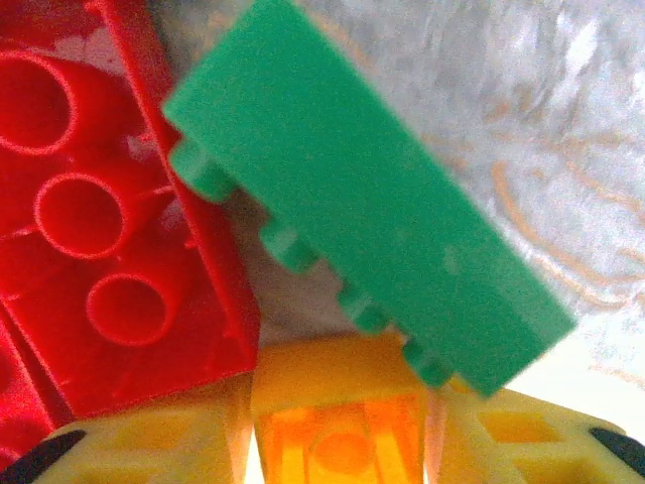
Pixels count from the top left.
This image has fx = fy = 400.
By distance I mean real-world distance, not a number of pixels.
Distance, the spot at (565, 404) to the spot at (130, 109)? No need to be exact. Tell me briefly. Roughly 5 inches in a straight line.
Which is at less depth: the spot at (141, 165) or the spot at (509, 215)? Tell me briefly. It looks like the spot at (141, 165) is nearer.
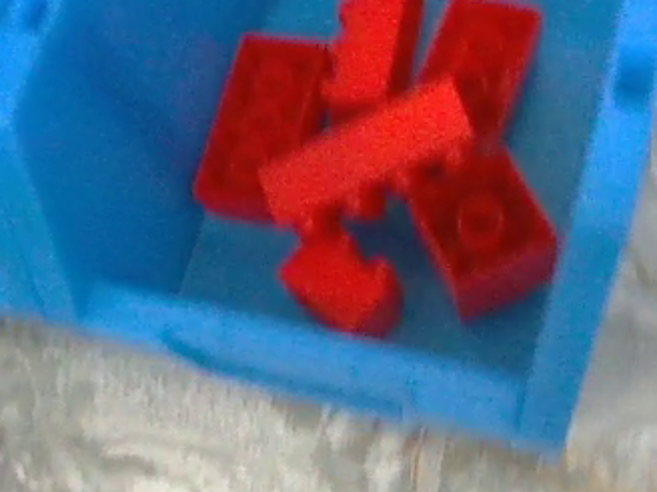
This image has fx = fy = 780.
Distance, the spot at (93, 135) to the spot at (483, 165)? No need to be exact. Tell me briefly. Roughly 4 inches in a straight line.
